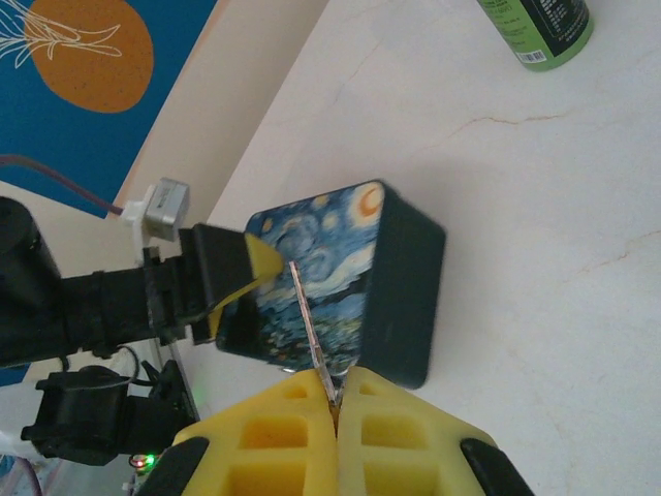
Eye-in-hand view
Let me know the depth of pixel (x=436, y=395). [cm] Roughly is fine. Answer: 26 cm.
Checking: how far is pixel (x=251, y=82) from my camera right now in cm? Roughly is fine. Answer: 69 cm.
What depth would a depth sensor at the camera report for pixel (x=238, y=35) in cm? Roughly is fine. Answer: 65 cm.
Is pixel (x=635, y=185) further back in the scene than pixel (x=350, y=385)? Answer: Yes.
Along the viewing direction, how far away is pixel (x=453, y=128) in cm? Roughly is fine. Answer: 34 cm.
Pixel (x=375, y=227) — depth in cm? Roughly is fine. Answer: 25 cm.
